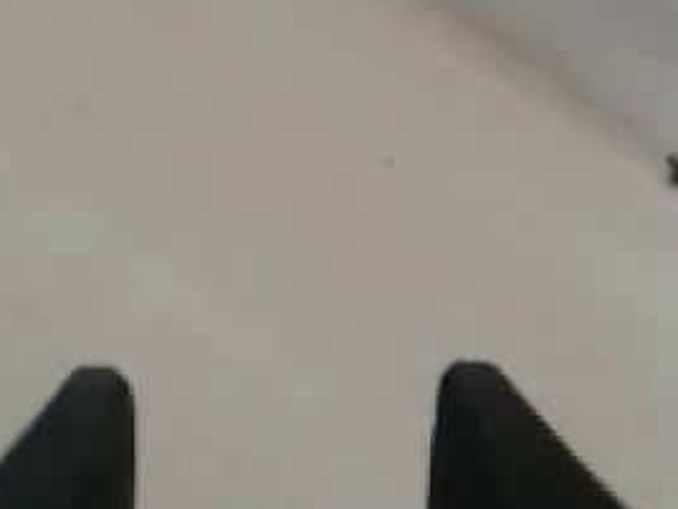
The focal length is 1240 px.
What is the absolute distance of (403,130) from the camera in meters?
0.313

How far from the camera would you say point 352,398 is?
0.294 metres

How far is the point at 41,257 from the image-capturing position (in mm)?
293

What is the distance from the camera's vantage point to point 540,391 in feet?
0.984

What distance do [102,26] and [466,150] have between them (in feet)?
0.320

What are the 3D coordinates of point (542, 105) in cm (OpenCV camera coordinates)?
(5.2, -3.8, 32.0)

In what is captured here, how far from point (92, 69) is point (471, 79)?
0.097m

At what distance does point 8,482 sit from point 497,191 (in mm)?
230

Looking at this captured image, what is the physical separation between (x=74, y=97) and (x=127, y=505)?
8.25 inches

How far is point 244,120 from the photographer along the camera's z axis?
309 millimetres

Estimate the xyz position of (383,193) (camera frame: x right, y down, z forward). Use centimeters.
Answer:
(1.1, -1.5, 30.8)

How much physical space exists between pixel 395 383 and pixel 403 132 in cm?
6.3

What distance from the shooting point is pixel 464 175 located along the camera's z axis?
0.312 meters

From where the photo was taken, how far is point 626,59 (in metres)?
0.303

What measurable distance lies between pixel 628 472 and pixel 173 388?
106 mm

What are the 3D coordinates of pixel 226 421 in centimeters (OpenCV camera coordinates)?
(-2.6, 3.8, 28.9)

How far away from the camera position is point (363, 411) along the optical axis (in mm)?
293

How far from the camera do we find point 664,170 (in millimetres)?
319
